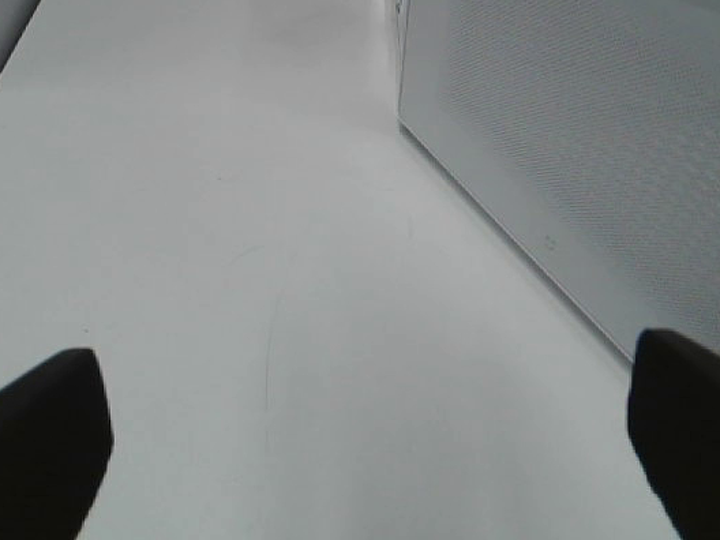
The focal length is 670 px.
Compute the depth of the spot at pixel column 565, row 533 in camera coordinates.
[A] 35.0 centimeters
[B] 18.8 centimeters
[A] 35.0 centimeters

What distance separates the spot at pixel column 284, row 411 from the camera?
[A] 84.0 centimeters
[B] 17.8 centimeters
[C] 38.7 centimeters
[C] 38.7 centimeters

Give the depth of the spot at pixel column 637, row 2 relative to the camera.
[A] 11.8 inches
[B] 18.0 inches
[A] 11.8 inches

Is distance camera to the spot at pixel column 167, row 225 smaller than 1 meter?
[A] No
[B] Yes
[B] Yes

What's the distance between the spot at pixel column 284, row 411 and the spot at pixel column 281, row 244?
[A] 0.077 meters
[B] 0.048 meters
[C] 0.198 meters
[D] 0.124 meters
[D] 0.124 meters

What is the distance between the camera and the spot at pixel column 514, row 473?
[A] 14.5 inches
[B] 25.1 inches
[A] 14.5 inches

